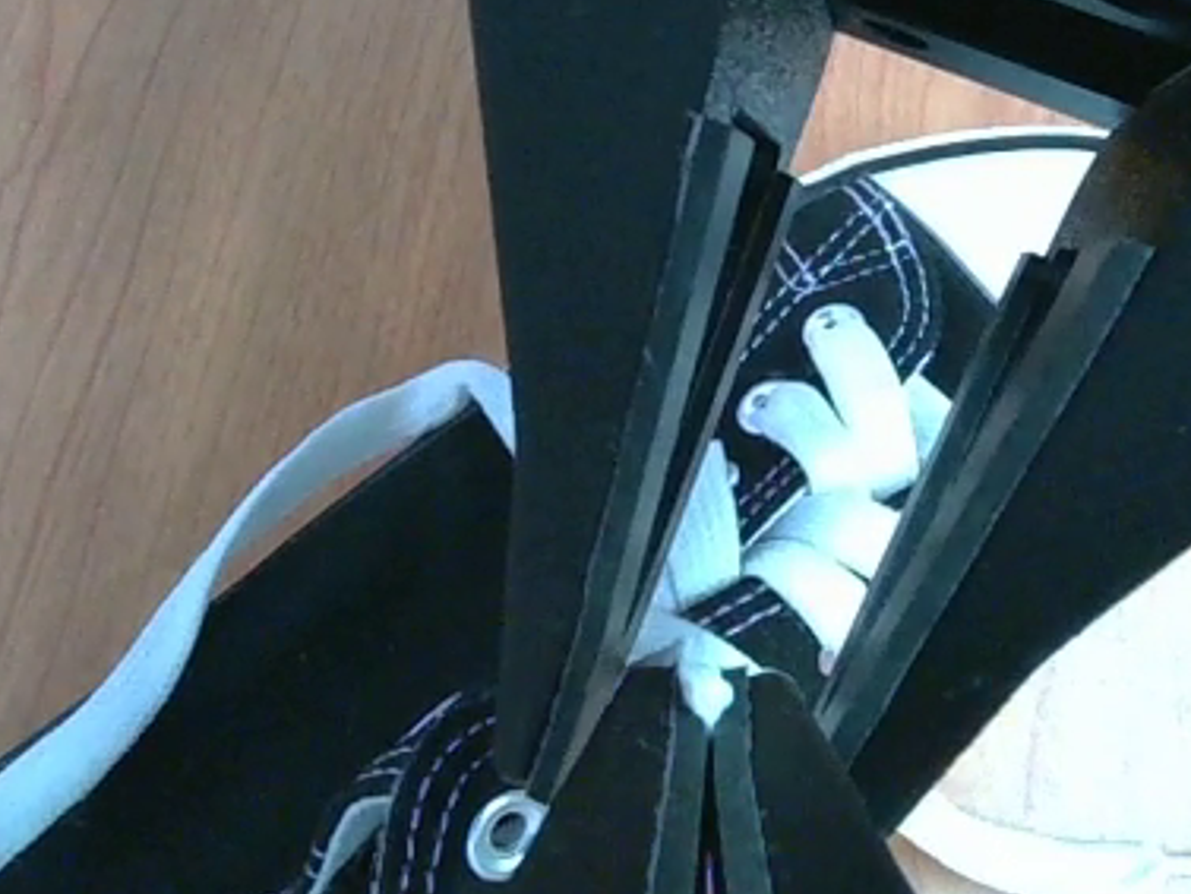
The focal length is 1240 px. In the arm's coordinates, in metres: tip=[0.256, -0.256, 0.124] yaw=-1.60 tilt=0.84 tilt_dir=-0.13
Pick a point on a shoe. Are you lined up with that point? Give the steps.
Shoe: at (254, 841)
Going straight down, the gripper lands at: (711, 749)
Gap right in the image ~ -0.050 m
Gap up in the image ~ -0.007 m
Image right, in the arm's axes = (cos(yaw), sin(yaw)) = (cos(-1.60), sin(-1.60)) = (-0.029, -1.000)
Image up, in the arm's axes = (-sin(yaw), cos(yaw)) = (1.000, -0.029)
Move = gap right * image right + gap up * image up = -0.050 * (-0.029, -1.000) + (-0.007) * (1.000, -0.029) = (-0.006, 0.050) m
New position = tip + move = (0.256, -0.256) + (-0.006, 0.050) = (0.250, -0.206) m
Length of the move = sqrt((-0.006)**2 + 0.050**2) = 0.050 m
Lined up (within 0.02 m)? 0.050 >= 0.02, so no
